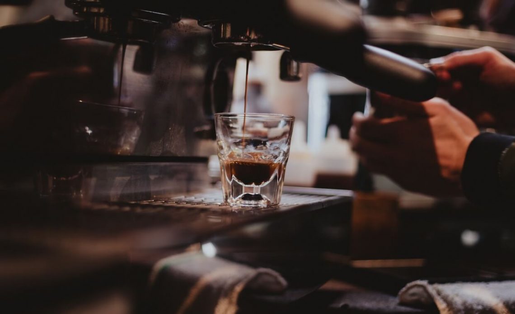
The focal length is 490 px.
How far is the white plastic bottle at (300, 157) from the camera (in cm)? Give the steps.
Edges: (301, 120), (291, 185)
Physical size ~ 15.9 cm
Size in the image = sqrt((301 - 291)**2 + (185 - 120)**2) = 66 px
Distance = focal length * physical size / size in the image = 490 * 15.9 / 66 = 118.0 cm
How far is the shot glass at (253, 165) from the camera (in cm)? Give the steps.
Edges: (253, 113), (253, 206)
Physical size ~ 10.8 cm
Size in the image = 206 - 113 = 93 px
Distance = focal length * physical size / size in the image = 490 * 10.8 / 93 = 56.9 cm
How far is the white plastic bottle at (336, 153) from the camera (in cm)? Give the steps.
Edges: (335, 126), (329, 188)
Physical size ~ 15.7 cm
Size in the image = sqrt((335 - 329)**2 + (188 - 126)**2) = 62 px
Distance = focal length * physical size / size in the image = 490 * 15.7 / 62 = 124.1 cm
